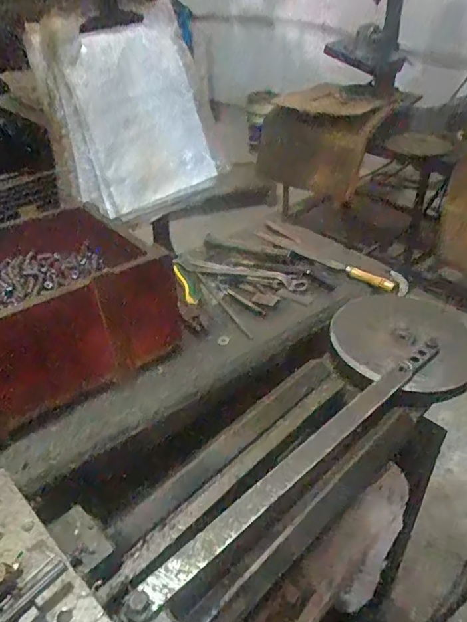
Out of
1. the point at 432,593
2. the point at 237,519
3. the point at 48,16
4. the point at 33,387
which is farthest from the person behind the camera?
the point at 432,593

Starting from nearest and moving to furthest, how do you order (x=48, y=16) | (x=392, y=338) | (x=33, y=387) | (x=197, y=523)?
(x=197, y=523)
(x=33, y=387)
(x=392, y=338)
(x=48, y=16)

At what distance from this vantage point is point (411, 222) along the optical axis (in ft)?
2.915

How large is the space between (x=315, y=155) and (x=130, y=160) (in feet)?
1.150

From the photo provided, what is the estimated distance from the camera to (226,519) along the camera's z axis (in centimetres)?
43.6

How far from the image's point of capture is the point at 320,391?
2.010 feet

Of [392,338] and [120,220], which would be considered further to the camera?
[120,220]

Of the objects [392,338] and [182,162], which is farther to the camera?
[182,162]

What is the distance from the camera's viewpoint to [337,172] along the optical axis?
2.934ft

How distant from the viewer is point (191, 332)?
27.90 inches

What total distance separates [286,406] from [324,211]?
0.558 meters

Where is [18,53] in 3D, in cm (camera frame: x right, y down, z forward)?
(-37.7, -45.1, 82.6)

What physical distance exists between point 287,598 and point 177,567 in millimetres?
189

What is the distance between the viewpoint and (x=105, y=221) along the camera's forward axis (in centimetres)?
99.2

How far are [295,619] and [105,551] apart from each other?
23.7 cm

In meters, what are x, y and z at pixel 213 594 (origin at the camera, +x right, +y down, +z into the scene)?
(-0.018, 0.255, 0.424)

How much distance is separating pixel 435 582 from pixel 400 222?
0.988m

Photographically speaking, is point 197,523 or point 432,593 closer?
point 197,523

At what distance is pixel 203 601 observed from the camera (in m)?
0.423

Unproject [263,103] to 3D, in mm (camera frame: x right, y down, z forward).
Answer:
(51, -352, 802)

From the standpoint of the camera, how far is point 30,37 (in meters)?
0.784

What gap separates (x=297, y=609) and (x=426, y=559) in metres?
0.973

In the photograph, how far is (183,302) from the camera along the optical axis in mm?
774
